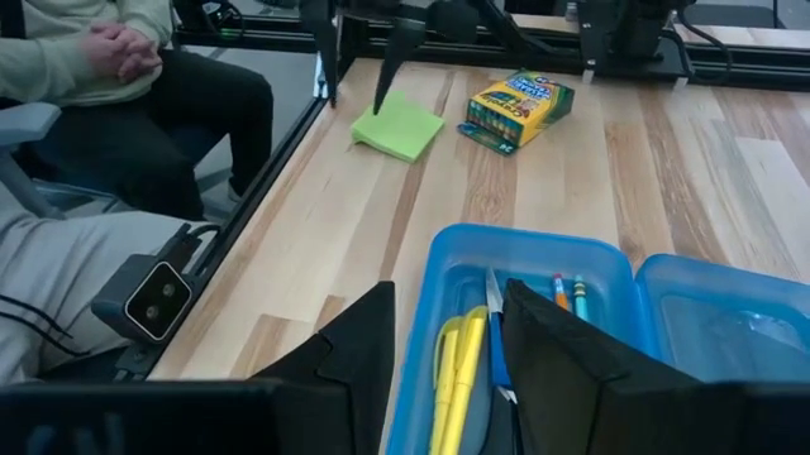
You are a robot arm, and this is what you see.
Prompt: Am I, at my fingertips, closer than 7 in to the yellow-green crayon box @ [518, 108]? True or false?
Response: false

